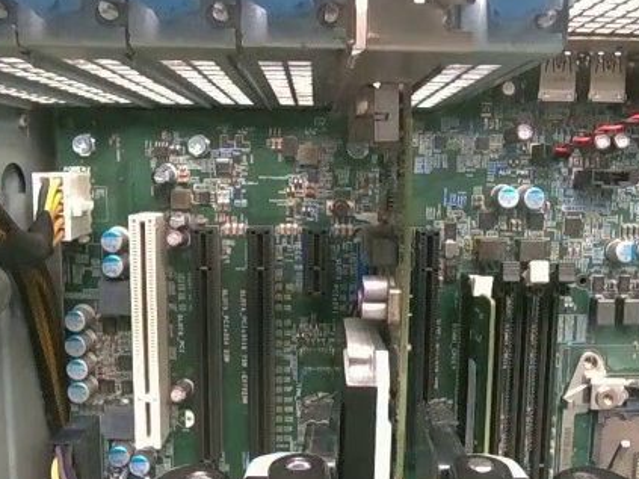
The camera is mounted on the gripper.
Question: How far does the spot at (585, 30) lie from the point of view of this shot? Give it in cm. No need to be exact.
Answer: 18 cm

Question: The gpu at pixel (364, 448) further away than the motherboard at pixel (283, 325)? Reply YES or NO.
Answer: NO

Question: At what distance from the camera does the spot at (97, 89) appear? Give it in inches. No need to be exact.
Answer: 7 in

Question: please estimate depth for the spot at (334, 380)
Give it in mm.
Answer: 231 mm

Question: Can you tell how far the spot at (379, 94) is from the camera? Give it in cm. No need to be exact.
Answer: 15 cm

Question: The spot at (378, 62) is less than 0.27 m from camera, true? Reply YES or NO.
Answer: YES

